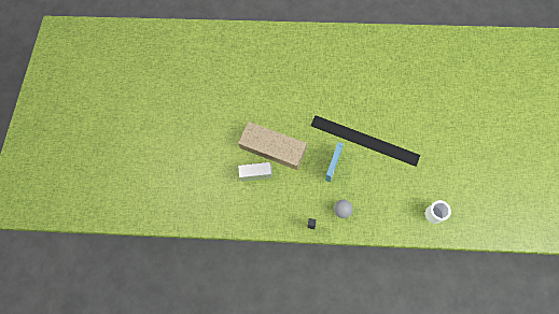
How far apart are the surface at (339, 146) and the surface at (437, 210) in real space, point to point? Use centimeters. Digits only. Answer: 25.1
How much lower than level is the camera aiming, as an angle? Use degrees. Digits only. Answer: 72
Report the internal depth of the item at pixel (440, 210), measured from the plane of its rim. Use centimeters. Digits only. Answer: 4.4
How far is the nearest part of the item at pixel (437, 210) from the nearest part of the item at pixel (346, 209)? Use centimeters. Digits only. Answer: 15.7
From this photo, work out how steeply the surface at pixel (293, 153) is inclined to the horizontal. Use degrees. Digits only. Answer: 0
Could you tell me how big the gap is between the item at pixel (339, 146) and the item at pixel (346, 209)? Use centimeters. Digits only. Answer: 4.8
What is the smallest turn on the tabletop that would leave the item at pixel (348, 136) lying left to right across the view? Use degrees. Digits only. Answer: 24
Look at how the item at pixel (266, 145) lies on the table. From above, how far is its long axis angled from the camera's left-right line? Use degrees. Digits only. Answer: 23
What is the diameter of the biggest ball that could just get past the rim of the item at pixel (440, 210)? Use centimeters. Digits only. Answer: 3.2
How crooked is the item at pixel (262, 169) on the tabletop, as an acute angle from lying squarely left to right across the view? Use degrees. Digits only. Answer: 5
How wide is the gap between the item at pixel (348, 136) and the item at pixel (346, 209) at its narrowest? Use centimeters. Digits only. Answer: 13.7
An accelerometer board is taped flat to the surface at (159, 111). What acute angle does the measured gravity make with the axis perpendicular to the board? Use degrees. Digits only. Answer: 0
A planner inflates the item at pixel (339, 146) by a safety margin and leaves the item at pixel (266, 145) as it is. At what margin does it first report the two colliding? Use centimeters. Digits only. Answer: 6.5
